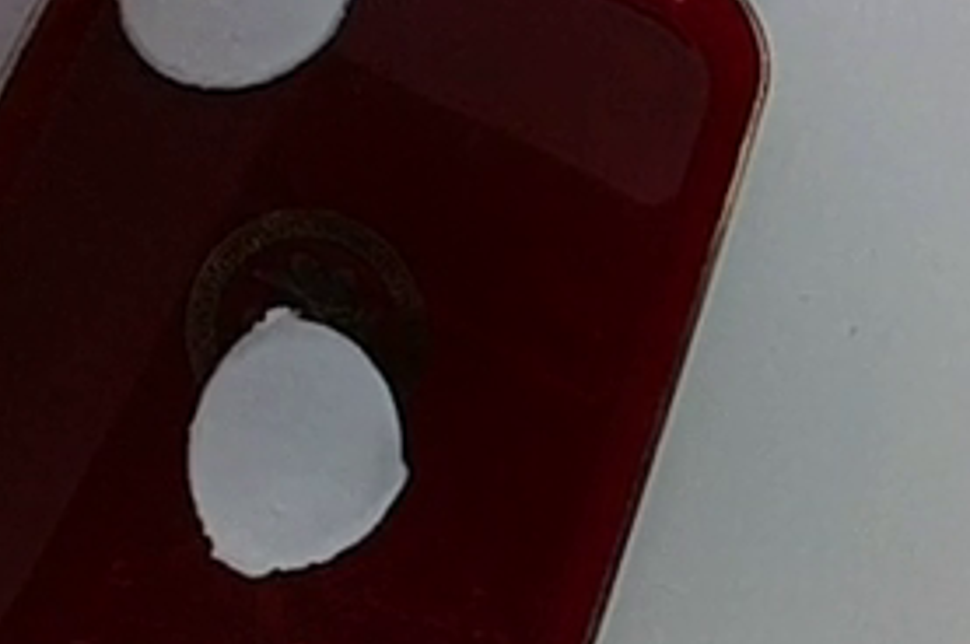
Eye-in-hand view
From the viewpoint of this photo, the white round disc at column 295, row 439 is 25.5cm away.
